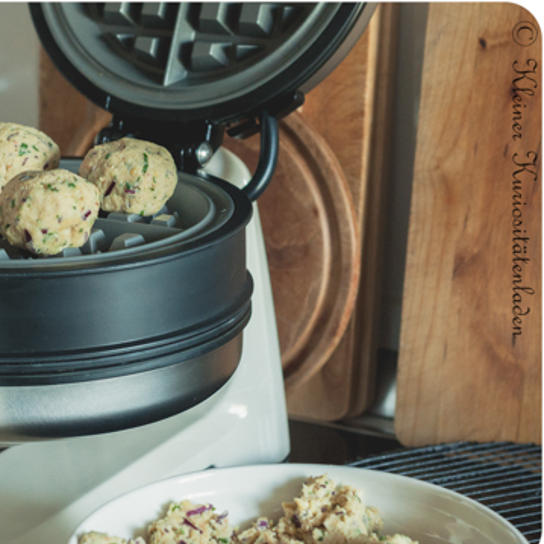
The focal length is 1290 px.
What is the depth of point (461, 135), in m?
0.856
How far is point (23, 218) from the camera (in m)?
0.620
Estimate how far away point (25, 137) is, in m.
0.690
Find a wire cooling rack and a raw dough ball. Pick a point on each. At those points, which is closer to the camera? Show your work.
Wire cooling rack: pixel (478, 476), depth ≈ 80.8 cm
Raw dough ball: pixel (47, 211), depth ≈ 61.7 cm
Compare the depths: 61.7 < 80.8
Closer to the camera: raw dough ball
